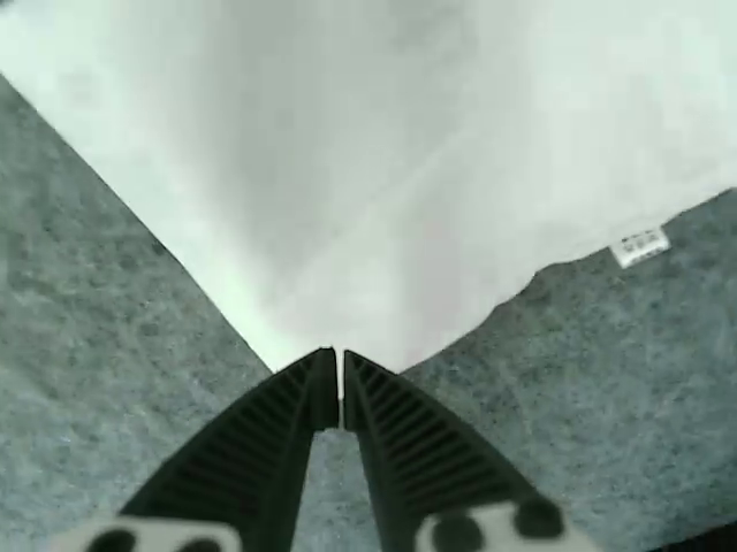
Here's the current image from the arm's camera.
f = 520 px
what's the real distance point <174, 205> to the white folded fabric shirt at pixel <438, 150>
[mm] Tell me briefly. My estimate is 85 millimeters.
What's the distance between point <363, 77> and point <607, 469>, in mm? Tell me briefly. They're about 187 millimeters apart.
I'd like the distance from the camera to the white folded fabric shirt at pixel <438, 150>. [mm] Tell me briefly. Around 160 millimeters.
How far into the scene is point <607, 469>, counting from the camera, in mm? Tell me briefly. Point <607, 469> sits about 221 millimeters away.
Could you estimate how far point <174, 205> is from the camera, in mm? Tell me briefly. The depth is 166 millimeters.
Is it point <363, 77> or point <703, 331> that's closer to the camera? Tell me briefly. Point <363, 77> is nearer.
Let me know the depth of point <723, 274>. [mm] Tell me briefly. Estimated at 181 millimeters.
How much distance separates the camera from point <552, 169>, in mm? Tell me briefly. Approximately 164 millimeters.
